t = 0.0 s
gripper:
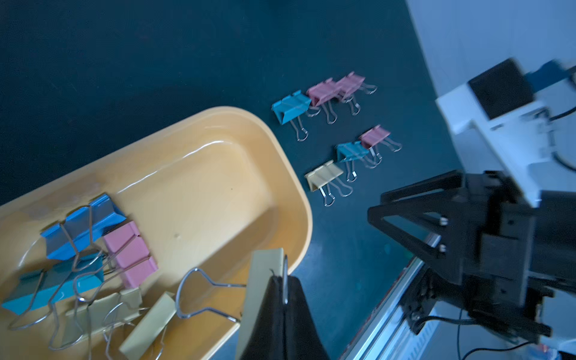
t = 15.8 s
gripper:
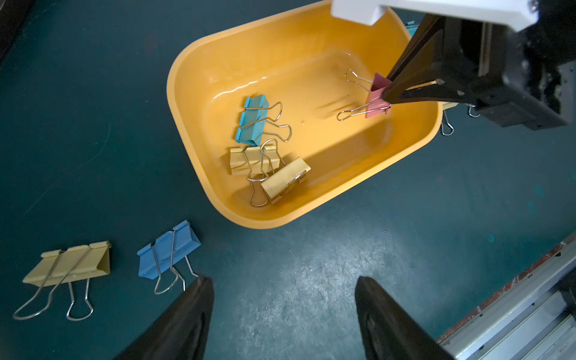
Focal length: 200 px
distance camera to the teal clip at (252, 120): 8.8 in
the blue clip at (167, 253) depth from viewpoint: 7.4 in
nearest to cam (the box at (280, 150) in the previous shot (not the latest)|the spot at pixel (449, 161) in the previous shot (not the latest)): the box at (280, 150) in the previous shot (not the latest)
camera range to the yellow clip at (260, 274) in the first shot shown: 4.1 in
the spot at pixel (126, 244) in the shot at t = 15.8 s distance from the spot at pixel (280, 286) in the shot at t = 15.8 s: 6.2 in
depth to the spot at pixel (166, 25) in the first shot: 8.6 in
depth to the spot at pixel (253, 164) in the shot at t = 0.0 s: 9.8 in
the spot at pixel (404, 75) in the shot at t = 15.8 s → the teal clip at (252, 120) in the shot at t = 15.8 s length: 5.7 in
